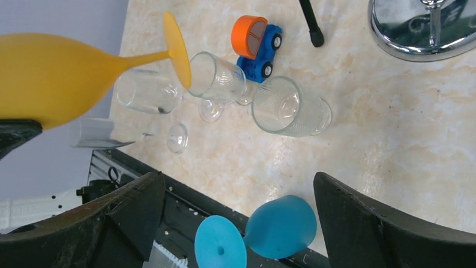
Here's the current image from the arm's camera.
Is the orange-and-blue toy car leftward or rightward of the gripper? right
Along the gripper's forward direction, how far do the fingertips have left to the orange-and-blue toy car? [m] 0.303
